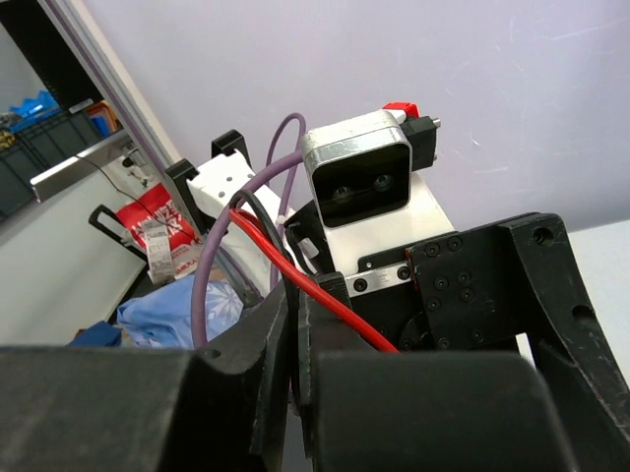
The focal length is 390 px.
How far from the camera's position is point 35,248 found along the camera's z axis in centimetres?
211.5

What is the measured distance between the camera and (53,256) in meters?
2.192

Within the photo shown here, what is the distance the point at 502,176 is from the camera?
27.41 inches

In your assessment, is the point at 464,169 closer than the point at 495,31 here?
No

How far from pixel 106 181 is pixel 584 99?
2657 millimetres

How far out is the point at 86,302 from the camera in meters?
2.320

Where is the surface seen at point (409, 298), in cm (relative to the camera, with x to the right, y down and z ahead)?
(4.3, 2.6, 17.7)

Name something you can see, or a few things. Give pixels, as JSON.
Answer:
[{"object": "black cable", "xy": [258, 210]}, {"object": "red cable", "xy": [325, 295]}]

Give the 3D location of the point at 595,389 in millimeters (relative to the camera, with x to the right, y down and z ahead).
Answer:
(91, 48, 123)

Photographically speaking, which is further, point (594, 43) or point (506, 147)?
point (506, 147)

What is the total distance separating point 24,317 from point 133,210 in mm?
880

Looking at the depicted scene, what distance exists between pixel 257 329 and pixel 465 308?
0.108m

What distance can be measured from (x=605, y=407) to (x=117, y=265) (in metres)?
2.798

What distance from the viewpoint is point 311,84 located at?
2.069ft

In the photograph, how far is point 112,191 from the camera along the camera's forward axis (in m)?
2.567

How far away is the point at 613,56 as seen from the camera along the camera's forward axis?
0.568 m

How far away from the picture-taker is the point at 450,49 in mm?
584

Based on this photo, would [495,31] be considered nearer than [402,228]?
No
